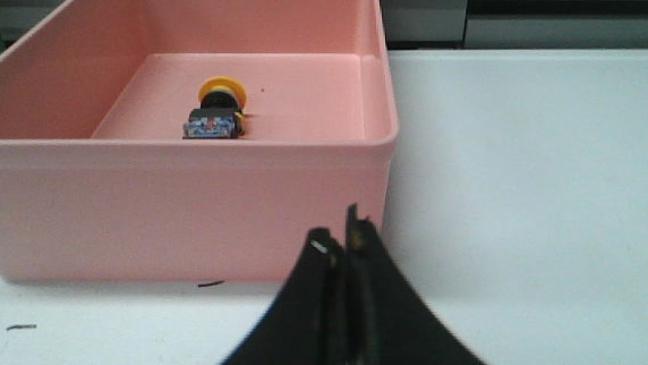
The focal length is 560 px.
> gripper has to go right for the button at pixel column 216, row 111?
no
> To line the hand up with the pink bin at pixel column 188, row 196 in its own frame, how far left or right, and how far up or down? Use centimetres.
The sideways and vertical offset from the gripper's axis to the pink bin at pixel column 188, row 196 is 7.7 cm to the left and 6.7 cm down.
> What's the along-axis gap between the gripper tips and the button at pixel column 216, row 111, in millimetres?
About 295 mm, forward only.
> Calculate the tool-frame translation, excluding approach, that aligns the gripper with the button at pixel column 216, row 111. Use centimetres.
The in-plane displacement from the gripper axis to the button at pixel column 216, row 111 amounts to 9.2 cm to the left and 7.3 cm down.
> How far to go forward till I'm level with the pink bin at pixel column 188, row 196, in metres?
Estimated 0.153 m.
